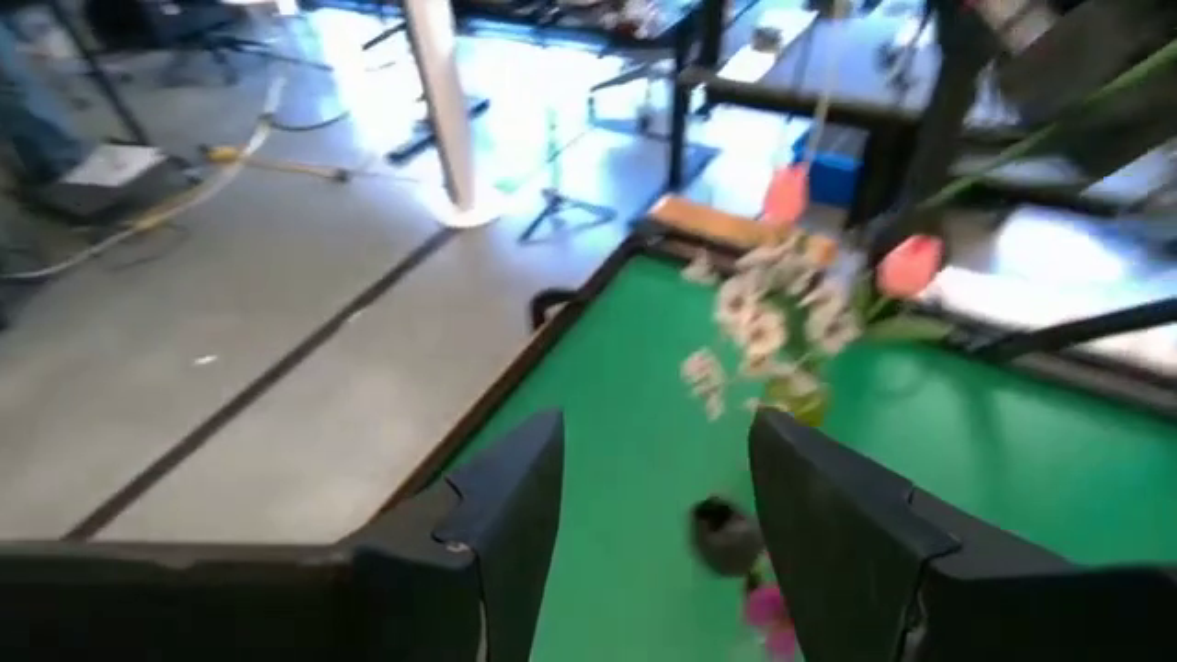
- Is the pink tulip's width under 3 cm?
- No
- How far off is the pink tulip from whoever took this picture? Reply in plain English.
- The pink tulip sits about 65.5 cm away.
